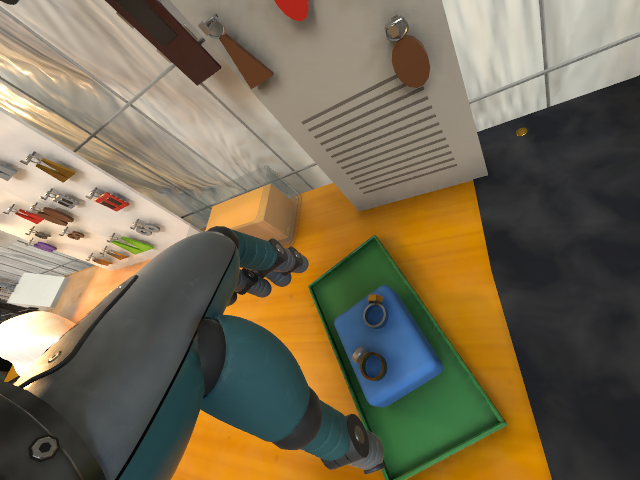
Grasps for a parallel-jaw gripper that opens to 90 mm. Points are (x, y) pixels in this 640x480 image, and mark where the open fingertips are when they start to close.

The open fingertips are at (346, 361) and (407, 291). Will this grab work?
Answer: Yes

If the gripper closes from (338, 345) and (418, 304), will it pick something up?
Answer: Yes

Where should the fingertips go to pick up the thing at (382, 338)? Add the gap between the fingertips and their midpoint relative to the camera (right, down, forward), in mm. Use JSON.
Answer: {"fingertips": [[347, 368], [426, 315]], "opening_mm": 88, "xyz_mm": [58, 92, 279]}

